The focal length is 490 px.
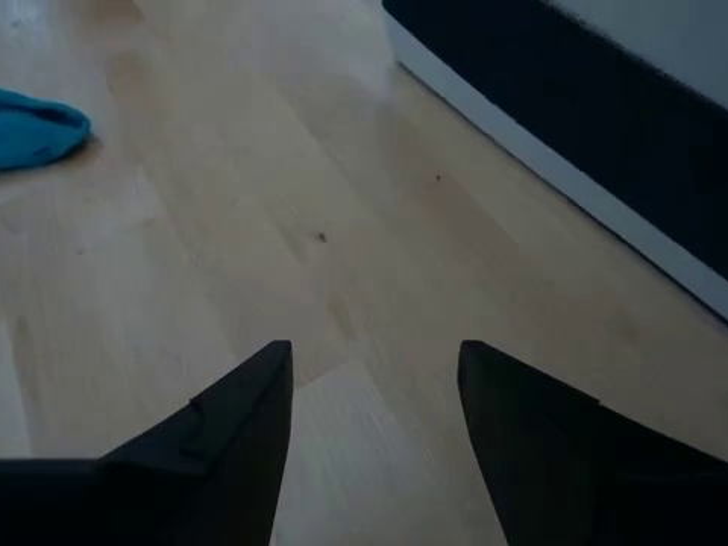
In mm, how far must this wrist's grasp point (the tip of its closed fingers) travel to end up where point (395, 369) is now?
94

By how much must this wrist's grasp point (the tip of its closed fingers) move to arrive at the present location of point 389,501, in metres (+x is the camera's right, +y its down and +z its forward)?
(0.007, 0.061, 0.063)

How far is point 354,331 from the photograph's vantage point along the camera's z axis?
21.1 cm

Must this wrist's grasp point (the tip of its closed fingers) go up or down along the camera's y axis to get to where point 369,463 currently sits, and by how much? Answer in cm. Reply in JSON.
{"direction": "down", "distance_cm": 5.0}

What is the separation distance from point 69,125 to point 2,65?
12.6 centimetres

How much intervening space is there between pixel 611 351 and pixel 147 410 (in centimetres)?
18.7

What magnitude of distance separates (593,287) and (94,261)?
0.23m

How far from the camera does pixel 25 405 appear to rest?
0.20m

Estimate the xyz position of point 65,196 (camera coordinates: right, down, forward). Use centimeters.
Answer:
(-16.9, -4.4, 26.6)

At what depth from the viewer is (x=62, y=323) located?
219 mm

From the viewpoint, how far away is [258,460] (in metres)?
0.07

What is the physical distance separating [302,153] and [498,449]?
219 millimetres

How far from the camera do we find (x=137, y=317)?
0.719 feet

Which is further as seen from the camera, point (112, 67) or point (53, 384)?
point (112, 67)

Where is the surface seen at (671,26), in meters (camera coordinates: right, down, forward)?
(0.086, -0.070, 0.145)

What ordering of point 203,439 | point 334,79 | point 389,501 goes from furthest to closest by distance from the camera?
point 334,79 → point 389,501 → point 203,439

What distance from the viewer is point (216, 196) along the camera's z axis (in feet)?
0.85

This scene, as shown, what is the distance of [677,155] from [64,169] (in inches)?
11.87

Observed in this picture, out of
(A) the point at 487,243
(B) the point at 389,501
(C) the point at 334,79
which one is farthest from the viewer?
(C) the point at 334,79

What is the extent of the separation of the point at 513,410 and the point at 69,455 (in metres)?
0.18

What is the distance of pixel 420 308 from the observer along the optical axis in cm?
21.6

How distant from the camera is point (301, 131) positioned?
0.29 m

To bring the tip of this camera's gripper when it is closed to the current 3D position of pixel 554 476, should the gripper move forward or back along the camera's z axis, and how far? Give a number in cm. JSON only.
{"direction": "back", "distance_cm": 3.9}

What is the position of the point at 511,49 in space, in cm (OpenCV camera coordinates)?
(6.1, -9.3, 20.9)

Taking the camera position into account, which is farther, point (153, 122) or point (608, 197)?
point (153, 122)

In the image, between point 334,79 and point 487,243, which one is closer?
point 487,243

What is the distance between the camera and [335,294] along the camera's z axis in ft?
0.73
